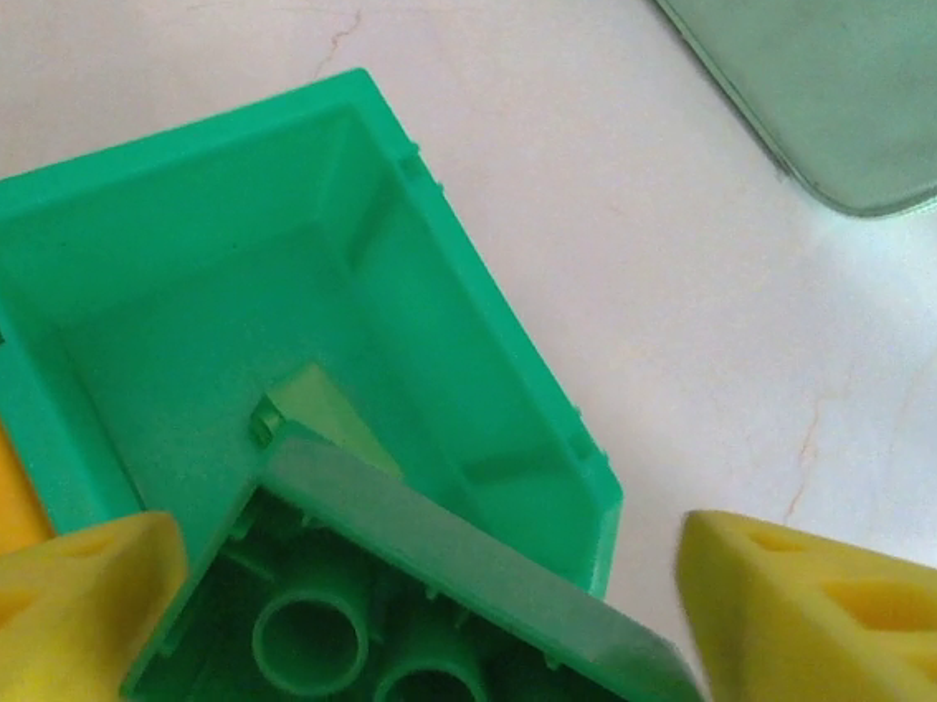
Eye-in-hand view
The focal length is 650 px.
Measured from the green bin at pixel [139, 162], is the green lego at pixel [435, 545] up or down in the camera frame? Down
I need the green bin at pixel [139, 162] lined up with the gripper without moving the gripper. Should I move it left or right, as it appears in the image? Right
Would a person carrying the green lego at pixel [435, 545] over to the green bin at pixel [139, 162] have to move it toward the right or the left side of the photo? Left
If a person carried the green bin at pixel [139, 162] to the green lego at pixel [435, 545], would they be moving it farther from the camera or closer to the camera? Closer
